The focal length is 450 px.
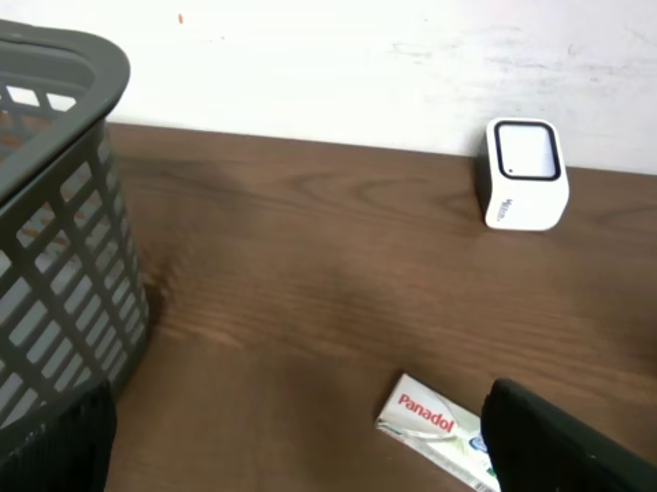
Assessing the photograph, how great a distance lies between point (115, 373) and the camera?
0.36 meters

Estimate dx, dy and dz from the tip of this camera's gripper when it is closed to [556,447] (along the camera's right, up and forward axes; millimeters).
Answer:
(44, 2, -23)

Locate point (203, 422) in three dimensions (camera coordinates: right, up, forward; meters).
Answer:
(-0.111, -0.157, 0.386)

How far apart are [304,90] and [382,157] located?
14.2cm

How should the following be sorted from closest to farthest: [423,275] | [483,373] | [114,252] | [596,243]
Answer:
[114,252] < [483,373] < [423,275] < [596,243]

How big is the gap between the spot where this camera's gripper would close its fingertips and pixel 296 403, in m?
0.33

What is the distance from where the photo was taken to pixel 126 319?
1.166ft

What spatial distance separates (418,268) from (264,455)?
0.844ft

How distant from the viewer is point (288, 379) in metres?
0.42

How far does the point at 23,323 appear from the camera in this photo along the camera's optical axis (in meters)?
0.23

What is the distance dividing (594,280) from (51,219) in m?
0.53

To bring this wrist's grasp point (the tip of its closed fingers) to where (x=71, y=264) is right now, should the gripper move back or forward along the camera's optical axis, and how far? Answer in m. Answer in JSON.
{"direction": "forward", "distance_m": 0.177}

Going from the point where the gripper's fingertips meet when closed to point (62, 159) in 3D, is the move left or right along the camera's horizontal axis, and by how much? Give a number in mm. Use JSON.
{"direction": "left", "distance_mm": 124}

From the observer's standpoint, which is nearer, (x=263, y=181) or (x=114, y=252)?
(x=114, y=252)

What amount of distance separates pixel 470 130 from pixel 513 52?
11.2cm

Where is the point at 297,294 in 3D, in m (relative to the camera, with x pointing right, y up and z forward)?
(-0.034, -0.052, 0.479)

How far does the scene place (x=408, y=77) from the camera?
0.57 metres

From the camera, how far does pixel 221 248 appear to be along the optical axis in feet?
1.69

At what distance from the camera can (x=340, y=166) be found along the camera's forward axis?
620 millimetres

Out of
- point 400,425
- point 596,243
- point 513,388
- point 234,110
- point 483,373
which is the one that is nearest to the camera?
point 513,388

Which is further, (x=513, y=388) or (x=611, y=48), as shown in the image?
(x=611, y=48)

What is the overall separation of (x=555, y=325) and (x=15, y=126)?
0.52m

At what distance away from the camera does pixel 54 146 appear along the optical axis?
20.1 cm

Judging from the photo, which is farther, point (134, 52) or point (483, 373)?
point (134, 52)

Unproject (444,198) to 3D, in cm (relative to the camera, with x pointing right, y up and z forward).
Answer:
(14.8, 6.1, 58.6)

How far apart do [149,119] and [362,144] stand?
328mm

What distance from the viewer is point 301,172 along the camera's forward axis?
1.994 ft
